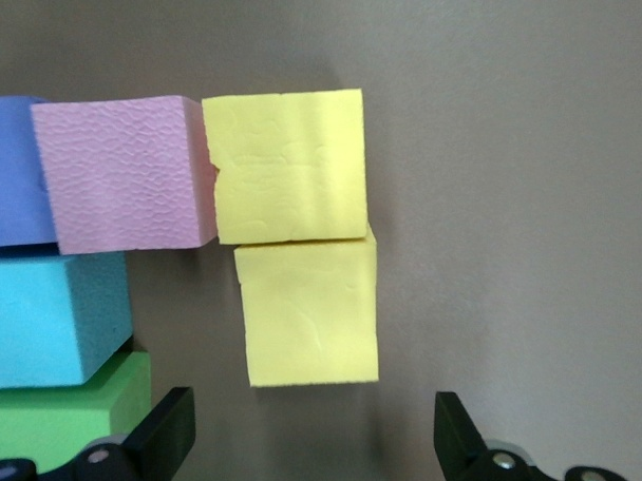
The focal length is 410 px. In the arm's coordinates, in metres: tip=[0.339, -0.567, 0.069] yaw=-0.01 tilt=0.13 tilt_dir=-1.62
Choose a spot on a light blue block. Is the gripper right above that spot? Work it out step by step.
Light blue block: pixel (64, 305)
Where the gripper would land: (318, 389)
Gap right in the image ≈ -0.109 m
Gap up in the image ≈ 0.040 m
Image right, in the arm's axes = (cos(yaw), sin(yaw)) = (cos(-0.01), sin(-0.01)) = (1.000, -0.010)
Image up, in the arm's axes = (-sin(yaw), cos(yaw)) = (0.010, 1.000)
Move = gap right · image right + gap up · image up = -0.109 · (1.000, -0.010) + 0.040 · (0.010, 1.000) = (-0.109, 0.041) m
Goal = tip + move = (0.339, -0.567) + (-0.109, 0.041) = (0.230, -0.526) m
Length of the move = √((-0.109)² + 0.041²) = 0.116 m
Lined up (within 0.02 m)? 0.116 ≥ 0.02, so no
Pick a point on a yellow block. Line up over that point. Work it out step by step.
Yellow block: pixel (287, 152)
Where the gripper would land: (318, 389)
Gap right in the image ≈ -0.009 m
Gap up in the image ≈ 0.102 m
Image right, in the arm's axes = (cos(yaw), sin(yaw)) = (cos(-0.01), sin(-0.01)) = (1.000, -0.010)
Image up, in the arm's axes = (-sin(yaw), cos(yaw)) = (0.010, 1.000)
Move = gap right · image right + gap up · image up = -0.009 · (1.000, -0.010) + 0.102 · (0.010, 1.000) = (-0.008, 0.102) m
Goal = tip + move = (0.339, -0.567) + (-0.008, 0.102) = (0.331, -0.465) m
Length of the move = √((-0.008)² + 0.102²) = 0.102 m
Lined up before moving (within 0.02 m)? 0.102 ≥ 0.02, so no
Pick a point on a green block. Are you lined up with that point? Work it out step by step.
Green block: pixel (48, 424)
Where the gripper would land: (318, 389)
Gap right in the image ≈ -0.129 m
Gap up in the image ≈ -0.020 m
Image right, in the arm's axes = (cos(yaw), sin(yaw)) = (cos(-0.01), sin(-0.01)) = (1.000, -0.010)
Image up, in the arm's axes = (-sin(yaw), cos(yaw)) = (0.010, 1.000)
Move = gap right · image right + gap up · image up = -0.129 · (1.000, -0.010) + (-0.020) · (0.010, 1.000) = (-0.129, -0.019) m
Goal = tip + move = (0.339, -0.567) + (-0.129, -0.019) = (0.210, -0.586) m
Length of the move = √((-0.129)² + (-0.019)²) = 0.130 m
Lined up (within 0.02 m)? 0.130 ≥ 0.02, so no
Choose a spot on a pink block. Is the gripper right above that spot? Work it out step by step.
Pink block: pixel (130, 173)
Where the gripper would land: (318, 389)
Gap right in the image ≈ -0.071 m
Gap up in the image ≈ 0.095 m
Image right, in the arm's axes = (cos(yaw), sin(yaw)) = (cos(-0.01), sin(-0.01)) = (1.000, -0.010)
Image up, in the arm's axes = (-sin(yaw), cos(yaw)) = (0.010, 1.000)
Move = gap right · image right + gap up · image up = -0.071 · (1.000, -0.010) + 0.095 · (0.010, 1.000) = (-0.070, 0.096) m
Goal = tip + move = (0.339, -0.567) + (-0.070, 0.096) = (0.269, -0.471) m
Length of the move = √((-0.070)² + 0.096²) = 0.119 m
Lined up (within 0.02 m)? 0.119 ≥ 0.02, so no
